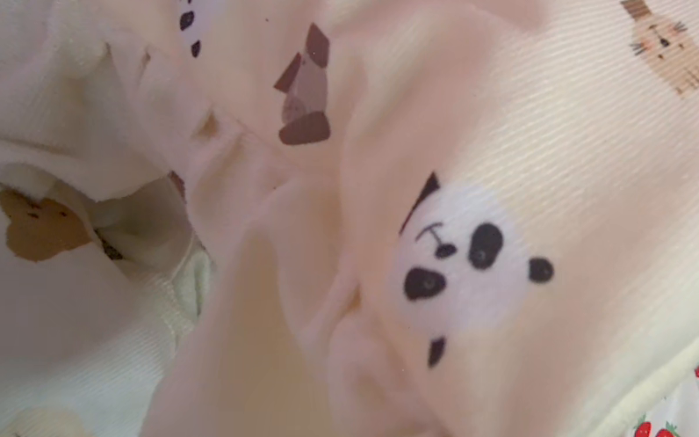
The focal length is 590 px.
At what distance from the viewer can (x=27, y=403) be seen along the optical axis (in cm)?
23.4

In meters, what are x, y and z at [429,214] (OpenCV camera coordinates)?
(0.014, -0.001, 0.099)

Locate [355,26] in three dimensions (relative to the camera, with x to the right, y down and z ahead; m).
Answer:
(0.001, -0.041, 0.134)

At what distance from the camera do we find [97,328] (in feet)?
0.83

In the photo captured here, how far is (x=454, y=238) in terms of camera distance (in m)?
0.10

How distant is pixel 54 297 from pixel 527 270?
0.657 feet

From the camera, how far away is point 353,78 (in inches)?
5.04

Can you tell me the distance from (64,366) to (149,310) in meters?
0.04

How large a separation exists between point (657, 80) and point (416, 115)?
0.06 m

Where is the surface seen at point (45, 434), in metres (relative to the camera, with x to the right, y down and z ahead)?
(-0.091, 0.061, 0.236)

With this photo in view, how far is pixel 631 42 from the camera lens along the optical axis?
12.1 centimetres

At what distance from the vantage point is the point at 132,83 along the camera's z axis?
20.2cm

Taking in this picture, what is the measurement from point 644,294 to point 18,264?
0.718ft

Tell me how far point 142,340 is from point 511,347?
0.659ft

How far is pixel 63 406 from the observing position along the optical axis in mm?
240

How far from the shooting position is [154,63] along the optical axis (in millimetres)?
195

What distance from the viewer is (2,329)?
23.6cm

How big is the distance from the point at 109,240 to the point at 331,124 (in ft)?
0.63
